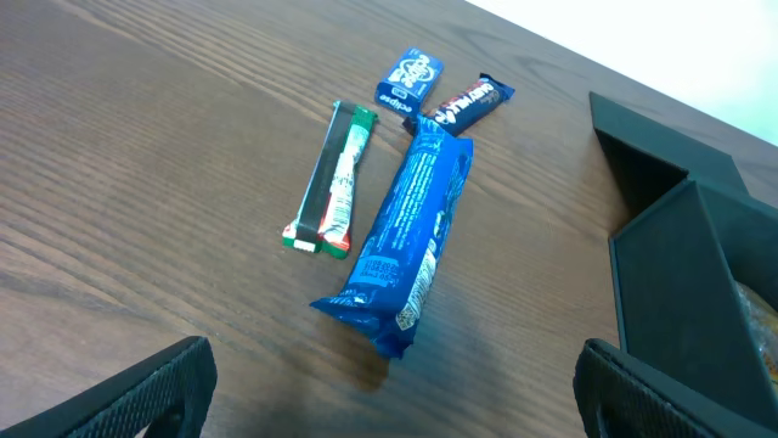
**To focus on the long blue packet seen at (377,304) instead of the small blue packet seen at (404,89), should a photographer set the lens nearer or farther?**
nearer

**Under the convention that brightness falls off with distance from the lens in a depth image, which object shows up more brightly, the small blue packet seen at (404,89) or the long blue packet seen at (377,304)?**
the long blue packet

